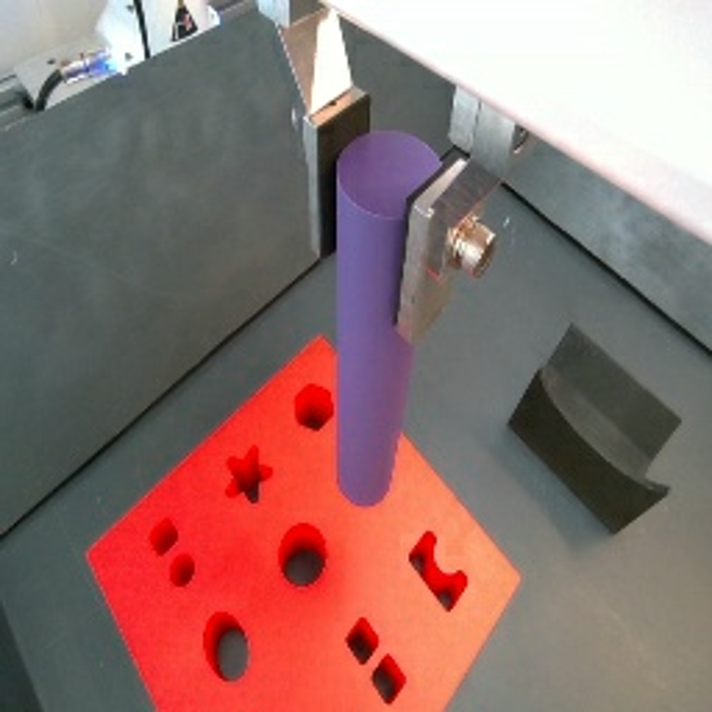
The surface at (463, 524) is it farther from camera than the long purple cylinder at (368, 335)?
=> Yes
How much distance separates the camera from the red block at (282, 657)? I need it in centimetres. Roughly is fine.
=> 29cm
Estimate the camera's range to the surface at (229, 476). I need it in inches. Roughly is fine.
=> 14in
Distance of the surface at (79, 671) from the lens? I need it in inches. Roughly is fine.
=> 13in
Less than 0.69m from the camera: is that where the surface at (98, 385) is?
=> Yes
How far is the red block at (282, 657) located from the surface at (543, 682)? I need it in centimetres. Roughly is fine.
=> 21cm
